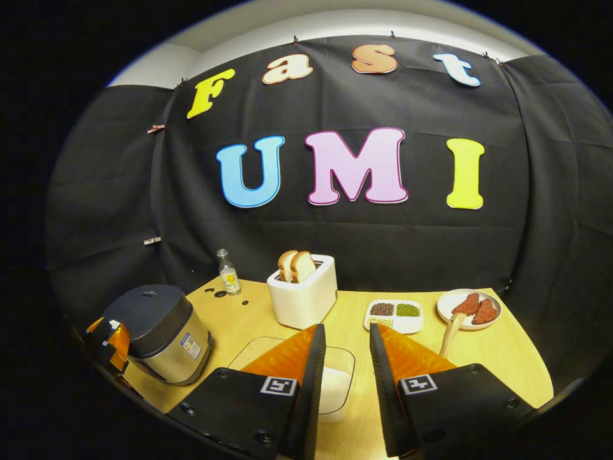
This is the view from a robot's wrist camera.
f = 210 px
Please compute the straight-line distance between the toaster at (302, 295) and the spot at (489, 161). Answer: About 832 mm.
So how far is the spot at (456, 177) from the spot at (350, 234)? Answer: About 460 mm.
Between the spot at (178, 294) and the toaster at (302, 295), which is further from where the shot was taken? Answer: The toaster at (302, 295).
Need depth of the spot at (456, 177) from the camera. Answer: About 554 mm.
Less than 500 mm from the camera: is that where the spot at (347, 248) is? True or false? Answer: False.
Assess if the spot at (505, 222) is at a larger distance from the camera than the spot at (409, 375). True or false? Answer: True.
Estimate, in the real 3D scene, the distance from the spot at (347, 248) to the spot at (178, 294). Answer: About 576 mm.
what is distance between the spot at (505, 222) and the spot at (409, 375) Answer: About 858 mm.
